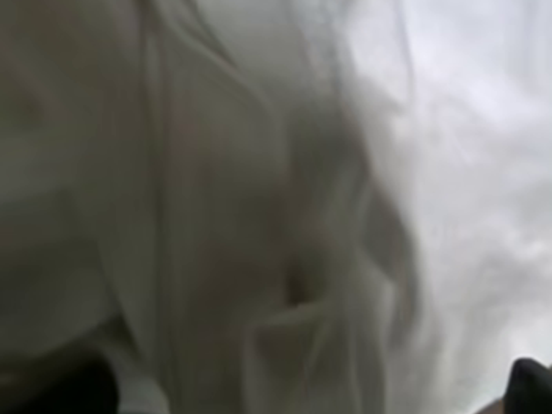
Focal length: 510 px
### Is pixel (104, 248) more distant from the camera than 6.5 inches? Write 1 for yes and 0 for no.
0

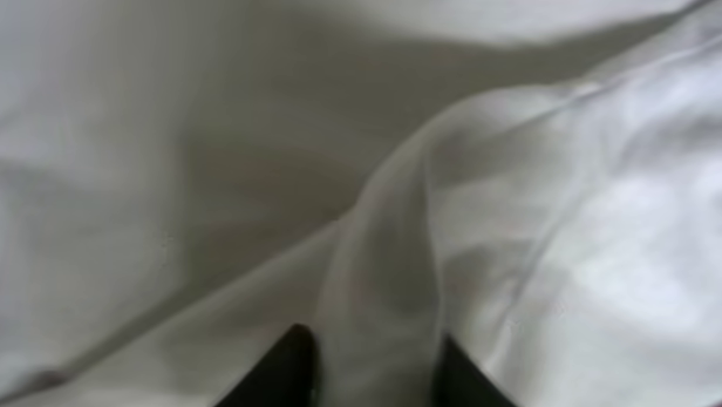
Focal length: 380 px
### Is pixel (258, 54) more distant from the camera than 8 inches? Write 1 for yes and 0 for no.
0

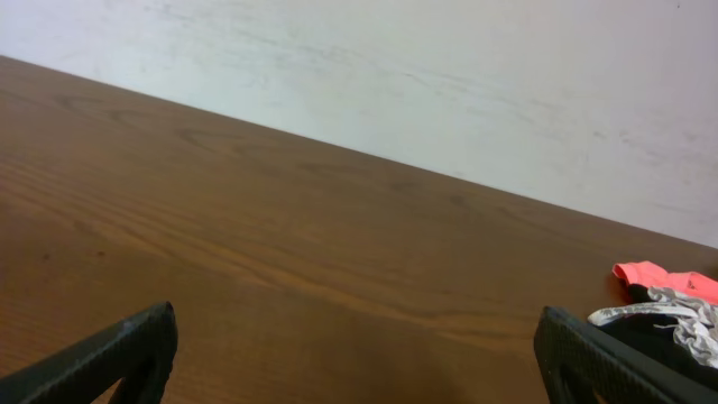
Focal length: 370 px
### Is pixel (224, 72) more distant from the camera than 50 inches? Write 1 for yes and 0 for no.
0

